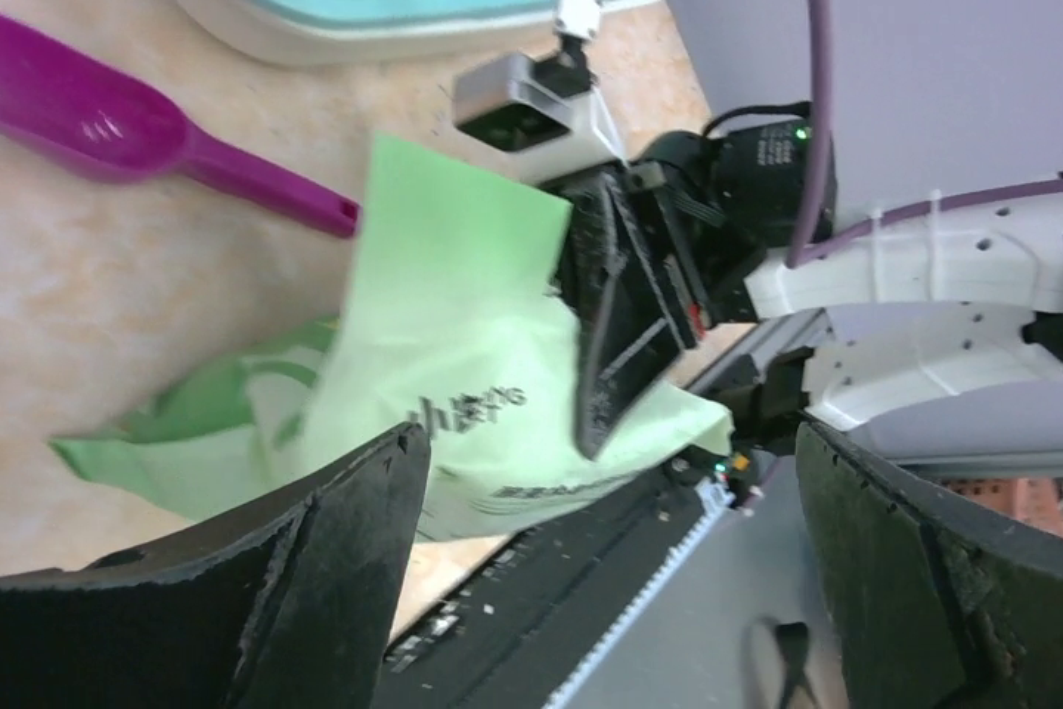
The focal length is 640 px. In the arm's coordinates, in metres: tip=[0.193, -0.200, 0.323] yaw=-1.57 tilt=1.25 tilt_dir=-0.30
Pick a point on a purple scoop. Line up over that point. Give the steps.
Purple scoop: at (107, 118)
Going straight down, the gripper lands at: (257, 488)
Offset right in the image ≈ -0.105 m
Offset up in the image ≈ 0.189 m
Image right, in the arm's axes = (cos(yaw), sin(yaw)) = (cos(-1.57), sin(-1.57)) = (0.001, -1.000)
Image up, in the arm's axes = (-sin(yaw), cos(yaw)) = (1.000, 0.001)
Move = offset right × image right + offset up × image up = -0.105 × (0.001, -1.000) + 0.189 × (1.000, 0.001) = (0.189, 0.105) m
New position = tip + move = (0.193, -0.200) + (0.189, 0.105) = (0.382, -0.095) m
Distance to move = √(0.189² + 0.105²) = 0.216 m
Already lined up (within 0.02 m)? 0.216 ≥ 0.02, so no
